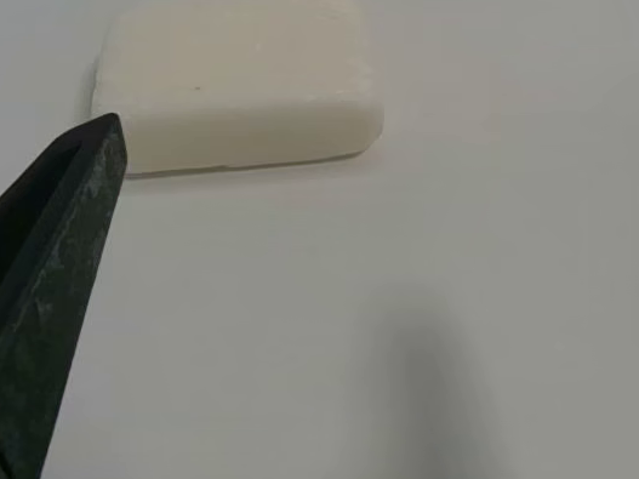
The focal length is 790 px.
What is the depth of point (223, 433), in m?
0.181
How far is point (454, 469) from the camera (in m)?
0.173
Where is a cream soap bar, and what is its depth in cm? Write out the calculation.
Location: (237, 78)
Edges: (90, 91), (373, 73)
Size in pixels = sqrt((373 - 90)^2 + (91 - 73)^2) = 284 px
Actual size ≈ 8.4 cm
Distance from the camera = focal length * actual size / size in pixels = 790 * 8.4 / 284 = 23.4 cm
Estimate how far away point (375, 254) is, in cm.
21.6
